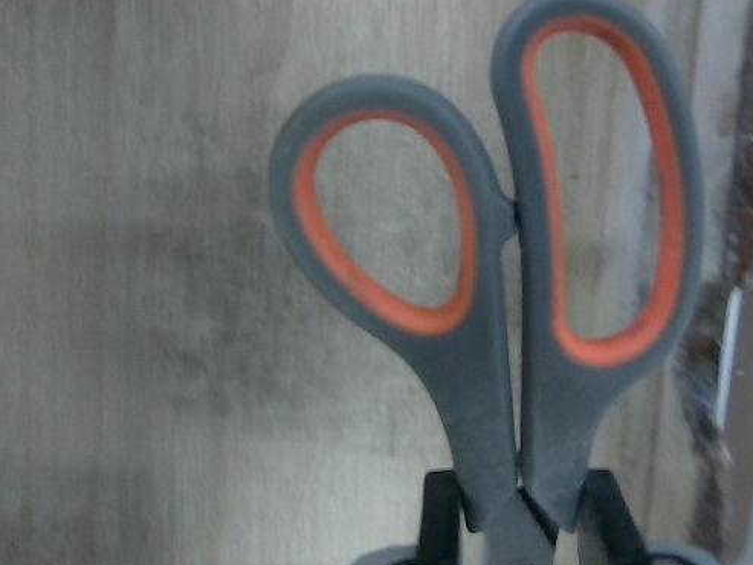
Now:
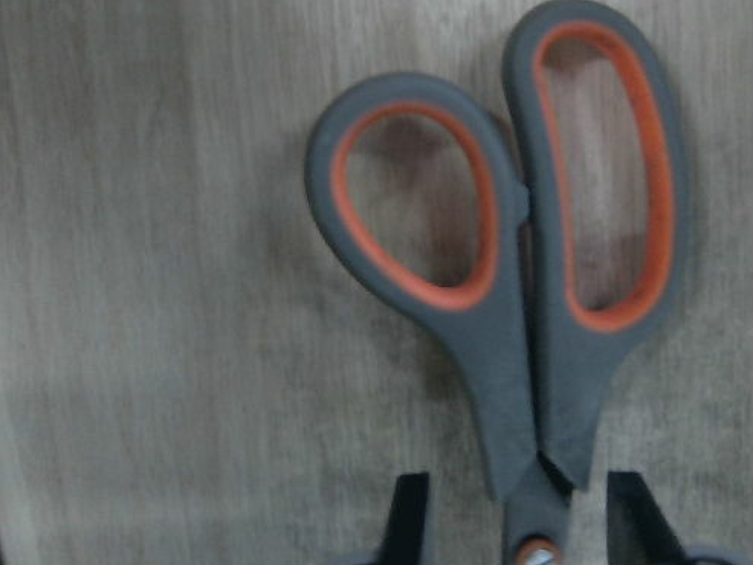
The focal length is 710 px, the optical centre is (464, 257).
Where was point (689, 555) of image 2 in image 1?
on the gripper
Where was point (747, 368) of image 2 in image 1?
hidden
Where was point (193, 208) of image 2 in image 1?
[106, 63]
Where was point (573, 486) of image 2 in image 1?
moved
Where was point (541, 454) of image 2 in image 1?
moved
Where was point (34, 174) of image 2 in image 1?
out of view
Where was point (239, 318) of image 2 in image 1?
[132, 155]
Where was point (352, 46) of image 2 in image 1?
out of view
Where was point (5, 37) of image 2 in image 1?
out of view
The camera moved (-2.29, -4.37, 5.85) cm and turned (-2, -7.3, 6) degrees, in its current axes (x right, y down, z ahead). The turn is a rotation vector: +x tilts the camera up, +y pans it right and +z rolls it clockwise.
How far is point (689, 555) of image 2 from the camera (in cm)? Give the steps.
In image 1: it moves with the camera, so can't triangulate
Estimated depth ≈ 12.0 cm
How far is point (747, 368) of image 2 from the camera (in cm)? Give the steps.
In image 1: hidden, so can't triangulate
Estimated depth ≈ 16.5 cm
